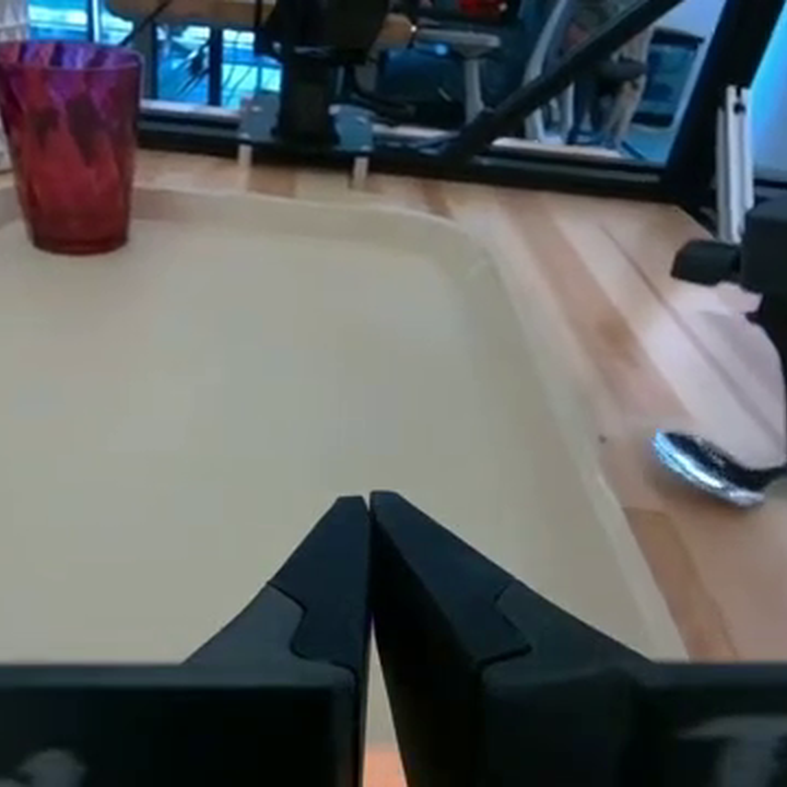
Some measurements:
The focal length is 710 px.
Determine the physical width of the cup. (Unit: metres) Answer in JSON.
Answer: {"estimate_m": 0.072}
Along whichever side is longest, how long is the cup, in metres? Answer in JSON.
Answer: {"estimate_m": 0.133}
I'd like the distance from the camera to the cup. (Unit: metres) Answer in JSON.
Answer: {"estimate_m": 0.392}
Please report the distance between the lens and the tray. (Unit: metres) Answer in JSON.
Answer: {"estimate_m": 0.286}
